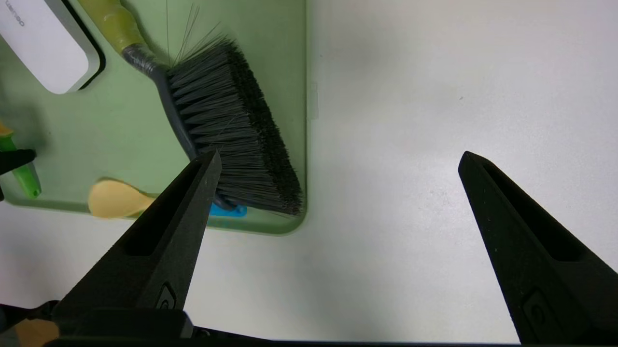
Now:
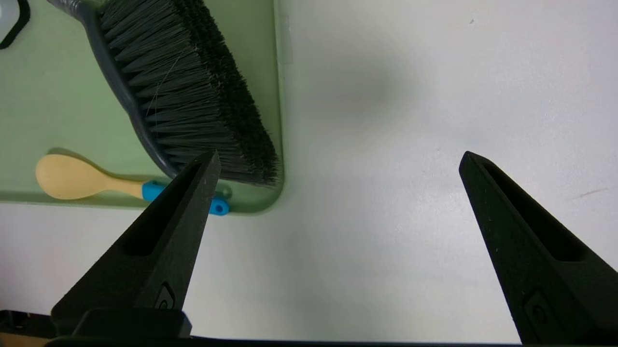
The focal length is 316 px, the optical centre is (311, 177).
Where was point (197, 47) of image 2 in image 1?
[248, 112]
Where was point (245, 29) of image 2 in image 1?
[282, 89]
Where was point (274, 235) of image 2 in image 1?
[295, 253]
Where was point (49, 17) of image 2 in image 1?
[121, 68]
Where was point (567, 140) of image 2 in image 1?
[536, 192]
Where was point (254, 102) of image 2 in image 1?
[285, 146]
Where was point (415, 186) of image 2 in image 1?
[414, 221]
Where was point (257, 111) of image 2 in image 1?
[287, 153]
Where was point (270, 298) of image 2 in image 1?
[287, 305]
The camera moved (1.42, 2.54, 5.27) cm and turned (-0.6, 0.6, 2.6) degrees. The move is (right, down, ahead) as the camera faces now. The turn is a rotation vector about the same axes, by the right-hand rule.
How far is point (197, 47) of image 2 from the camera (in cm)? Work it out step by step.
In image 1: (248, 112)
Lens distortion: small
Corrected for the turn = (248, 112) rotated by (0.6, -0.6, -2.6) degrees = (241, 111)
Parallax in y = 111 − 47 = 64 px
Pixels from centre = 111 − 177 = -66 px
Depth = (focal length × move down − pixels from centre × move ahead) / parallax = (316 × 2.54 − (-66) × 5.27) / 64 = (802.64 − (-347.82)) / 64 = 1150.46 / 64 = 18.0 cm
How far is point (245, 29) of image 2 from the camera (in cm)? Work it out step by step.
In image 1: (282, 89)
Lens distortion: small
Corrected for the turn = (282, 89) rotated by (0.6, -0.6, -2.6) degrees = (275, 87)
Parallax in y = 87 − 29 = 58 px
Pixels from centre = 87 − 177 = -90 px
Depth = (focal length × move down − pixels from centre × move ahead) / parallax = (316 × 2.54 − (-90) × 5.27) / 58 = (802.64 − (-474.3)) / 58 = 1276.94 / 58 = 22.0 cm
